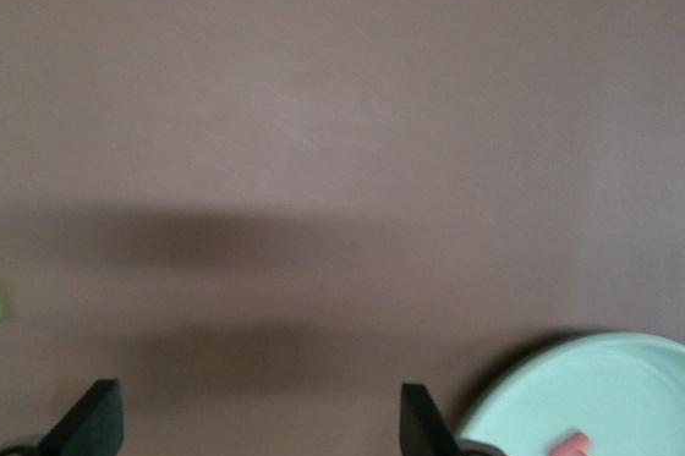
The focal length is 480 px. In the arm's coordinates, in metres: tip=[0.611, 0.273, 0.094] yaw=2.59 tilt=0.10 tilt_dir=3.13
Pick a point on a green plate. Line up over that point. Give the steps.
Green plate: at (613, 386)
Spot straight below the gripper: (260, 317)
Error right in the image ~ 0.210 m
Error up in the image ~ -0.049 m
Image right, in the arm's axes = (cos(yaw), sin(yaw)) = (cos(2.59), sin(2.59)) = (-0.852, 0.524)
Image up, in the arm's axes = (-sin(yaw), cos(yaw)) = (-0.524, -0.852)
Move = error right * image right + error up * image up = 0.210 * (-0.852, 0.524) + (-0.049) * (-0.524, -0.852) = (-0.153, 0.152) m
Target = tip + move = (0.611, 0.273) + (-0.153, 0.152) = (0.458, 0.425) m
Length of the move = sqrt((-0.153)**2 + 0.152**2) = 0.216 m
Lined up before moving (within 0.02 m)? 0.216 >= 0.02, so no
